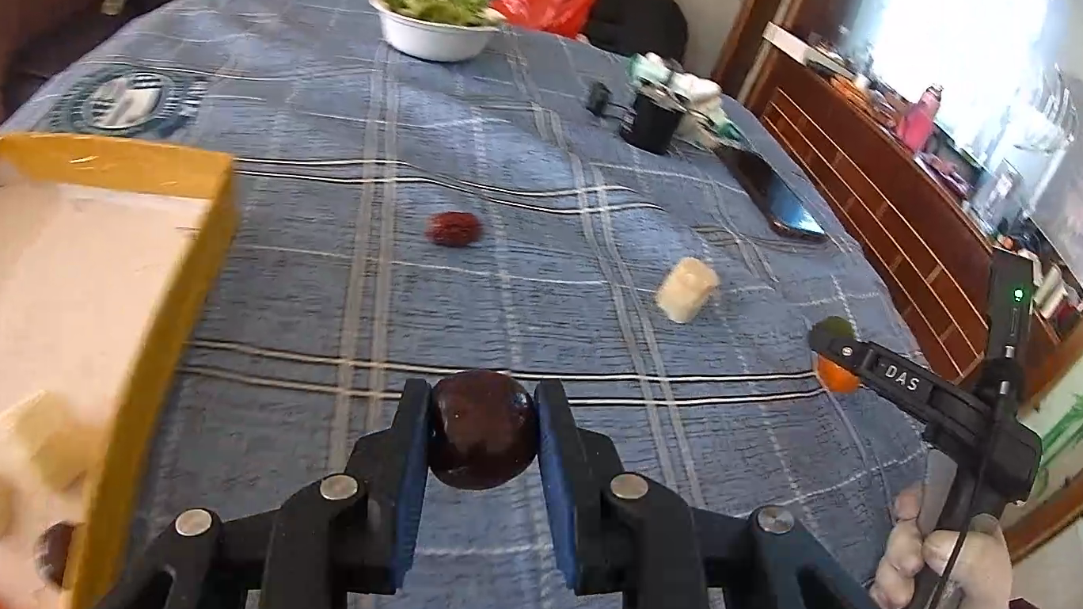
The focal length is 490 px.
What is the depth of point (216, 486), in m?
0.157
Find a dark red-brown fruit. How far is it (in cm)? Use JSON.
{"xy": [482, 435], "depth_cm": 10.7}
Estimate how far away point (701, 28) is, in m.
1.602
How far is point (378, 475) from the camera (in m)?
0.083
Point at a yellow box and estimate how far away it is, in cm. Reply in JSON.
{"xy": [170, 303], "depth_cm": 17.3}
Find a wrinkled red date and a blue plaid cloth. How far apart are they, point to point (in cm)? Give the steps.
Wrinkled red date: at (454, 230), depth ≈ 28.3 cm
Blue plaid cloth: at (343, 287), depth ≈ 24.9 cm
Difference across the image ≈ 6.5 cm
Depth difference = 28.3 - 24.9 = 3.4 cm
Distance = √(difference across the image² + depth difference²) = √(6.5² + 3.4²) = 7.3 cm
